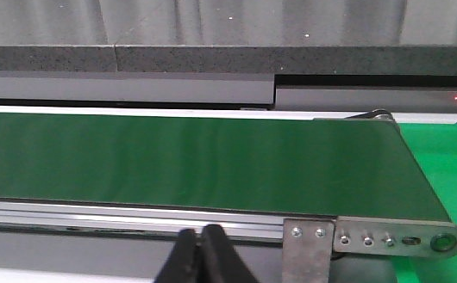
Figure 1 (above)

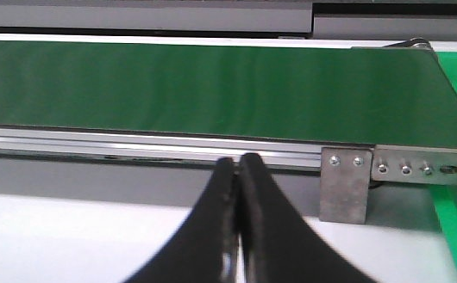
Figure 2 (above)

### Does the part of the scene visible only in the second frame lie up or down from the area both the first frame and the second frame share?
Down.

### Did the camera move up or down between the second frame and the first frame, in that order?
Up.

